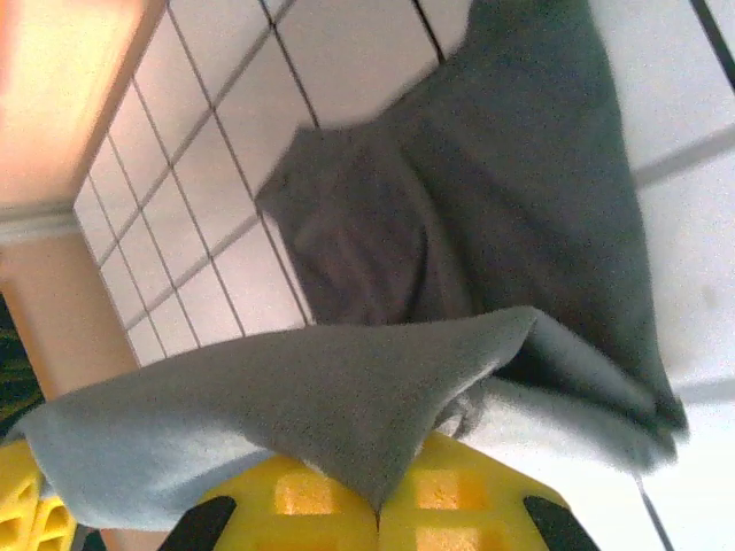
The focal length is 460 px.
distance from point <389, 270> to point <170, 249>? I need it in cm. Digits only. 30.2
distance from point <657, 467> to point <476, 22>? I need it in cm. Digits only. 23.1
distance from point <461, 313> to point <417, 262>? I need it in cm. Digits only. 4.3
